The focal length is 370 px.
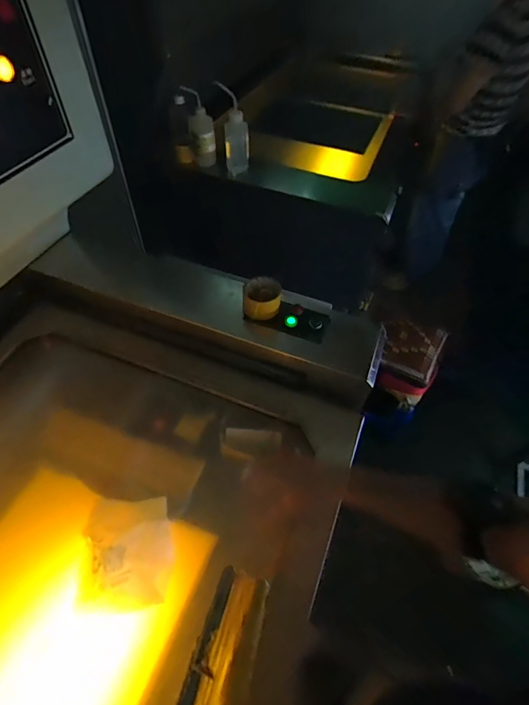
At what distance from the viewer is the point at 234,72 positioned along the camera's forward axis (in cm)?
146.3

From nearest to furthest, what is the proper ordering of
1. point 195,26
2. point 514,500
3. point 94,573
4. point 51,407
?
point 514,500 < point 94,573 < point 51,407 < point 195,26

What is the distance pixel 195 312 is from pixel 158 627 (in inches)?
49.22

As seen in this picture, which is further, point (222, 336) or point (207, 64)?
point (207, 64)

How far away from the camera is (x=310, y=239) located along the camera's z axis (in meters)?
1.359

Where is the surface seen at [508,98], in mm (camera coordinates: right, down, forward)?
(713, -743, 1088)

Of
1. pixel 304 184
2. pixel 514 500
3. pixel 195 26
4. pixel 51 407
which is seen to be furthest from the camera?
pixel 304 184

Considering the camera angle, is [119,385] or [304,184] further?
[304,184]

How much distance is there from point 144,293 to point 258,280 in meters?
0.960

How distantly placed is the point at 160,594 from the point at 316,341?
57.9 centimetres

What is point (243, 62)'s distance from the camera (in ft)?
4.722

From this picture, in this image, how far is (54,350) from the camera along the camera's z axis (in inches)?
35.51

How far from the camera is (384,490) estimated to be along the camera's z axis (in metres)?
0.511

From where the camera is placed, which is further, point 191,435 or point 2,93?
point 191,435

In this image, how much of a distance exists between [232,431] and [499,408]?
116.0cm

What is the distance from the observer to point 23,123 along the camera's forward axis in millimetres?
553

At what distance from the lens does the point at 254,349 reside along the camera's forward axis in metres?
0.790

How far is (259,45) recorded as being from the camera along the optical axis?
4.594 ft

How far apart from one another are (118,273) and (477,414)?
62.98 inches

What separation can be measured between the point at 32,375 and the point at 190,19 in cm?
138.5

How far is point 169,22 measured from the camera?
54.57 inches

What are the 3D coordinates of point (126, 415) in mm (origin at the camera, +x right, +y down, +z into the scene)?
(-354, 161, 953)

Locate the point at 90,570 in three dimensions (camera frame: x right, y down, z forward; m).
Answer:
(-0.323, 0.406, 0.692)
